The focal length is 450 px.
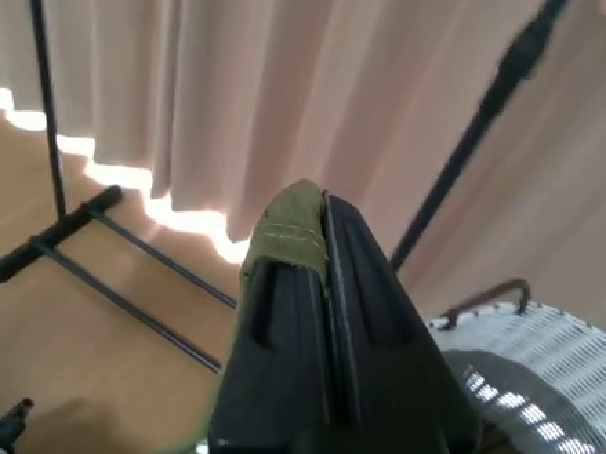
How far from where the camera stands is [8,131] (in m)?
1.193

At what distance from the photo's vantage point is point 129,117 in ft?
3.492

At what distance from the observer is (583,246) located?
28.40 inches

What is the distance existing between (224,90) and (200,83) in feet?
0.173

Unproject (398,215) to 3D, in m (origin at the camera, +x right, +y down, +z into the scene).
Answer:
(0.206, -0.024, 0.987)

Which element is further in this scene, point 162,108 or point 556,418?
point 162,108

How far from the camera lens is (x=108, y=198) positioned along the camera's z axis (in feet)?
3.772

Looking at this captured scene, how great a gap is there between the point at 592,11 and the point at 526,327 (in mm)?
464

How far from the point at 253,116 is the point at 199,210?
1.141ft

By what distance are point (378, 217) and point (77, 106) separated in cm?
81.5

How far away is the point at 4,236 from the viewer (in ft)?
3.361

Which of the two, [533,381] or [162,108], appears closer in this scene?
[533,381]

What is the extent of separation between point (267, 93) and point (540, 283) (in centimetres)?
61.3

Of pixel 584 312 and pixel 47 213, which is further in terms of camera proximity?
pixel 47 213

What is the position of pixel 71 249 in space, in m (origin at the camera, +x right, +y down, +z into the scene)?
(-0.557, 0.053, 1.048)

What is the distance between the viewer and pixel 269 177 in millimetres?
1039

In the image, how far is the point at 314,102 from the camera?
885 mm

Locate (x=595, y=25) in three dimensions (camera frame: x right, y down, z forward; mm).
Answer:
(412, -285, 646)

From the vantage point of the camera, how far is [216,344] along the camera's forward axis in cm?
99.2

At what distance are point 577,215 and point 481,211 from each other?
167 mm

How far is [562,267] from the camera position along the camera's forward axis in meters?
0.752
